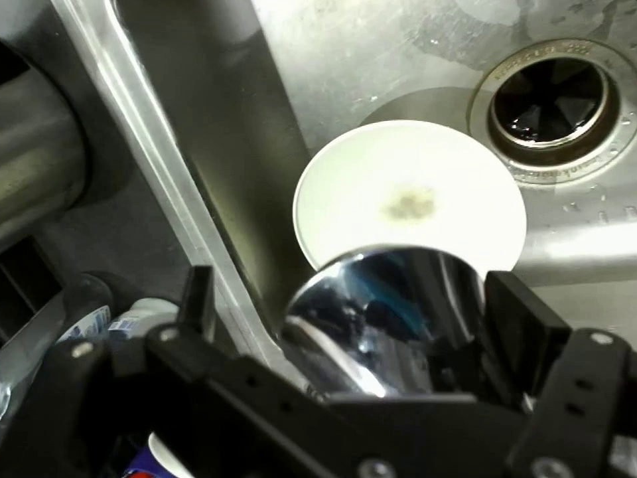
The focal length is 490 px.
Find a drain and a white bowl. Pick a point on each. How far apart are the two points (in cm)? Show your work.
Drain: at (555, 97), depth ≈ 39.1 cm
White bowl: at (405, 184), depth ≈ 40.7 cm
Gap across the image ≈ 13.5 cm
Depth gap = 40.7 - 39.1 = 1.6 cm
Total distance = √(gap across the image² + depth gap²) = √(13.5² + 1.6²) = 13.6 cm
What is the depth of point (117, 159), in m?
0.38
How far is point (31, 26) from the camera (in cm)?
34.2
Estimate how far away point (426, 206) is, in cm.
41.4
